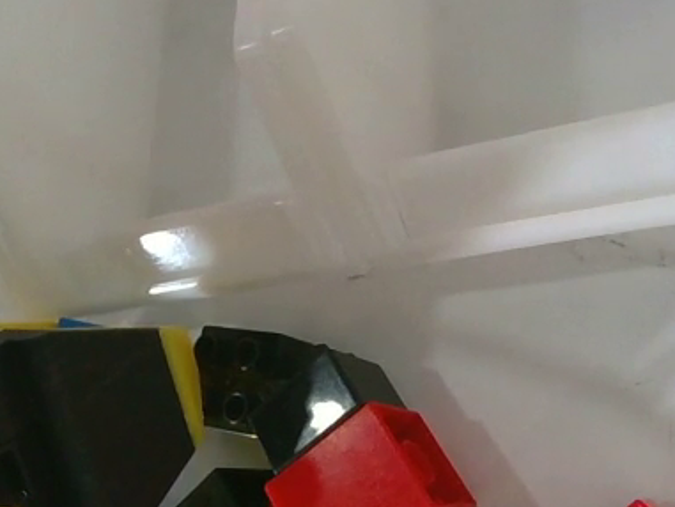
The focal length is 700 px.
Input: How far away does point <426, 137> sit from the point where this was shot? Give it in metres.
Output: I'd say 0.22 m.
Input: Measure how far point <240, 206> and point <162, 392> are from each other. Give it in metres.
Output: Best guess: 0.06 m.
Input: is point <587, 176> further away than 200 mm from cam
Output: No
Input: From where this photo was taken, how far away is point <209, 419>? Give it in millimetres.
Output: 211 mm.
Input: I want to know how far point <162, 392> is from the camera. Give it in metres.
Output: About 0.18 m from the camera.
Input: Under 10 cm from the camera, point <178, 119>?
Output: No
